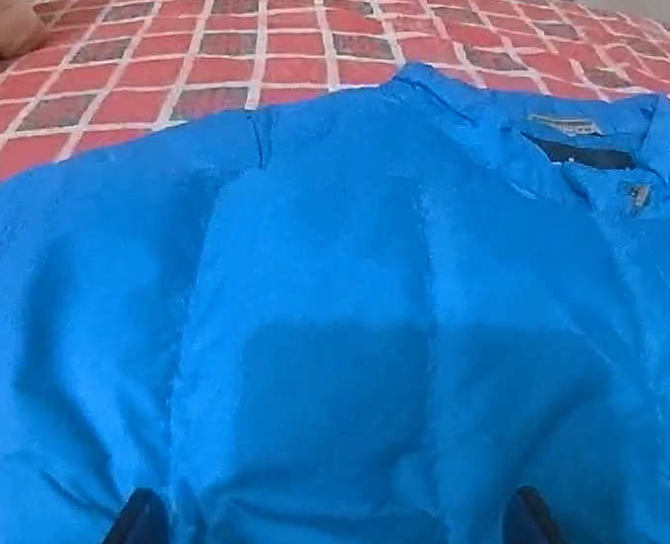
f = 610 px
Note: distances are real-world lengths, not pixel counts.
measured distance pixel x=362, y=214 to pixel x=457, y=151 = 10.2cm
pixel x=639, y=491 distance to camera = 13.1cm
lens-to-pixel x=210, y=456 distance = 13.2cm
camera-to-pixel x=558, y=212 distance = 19.6cm
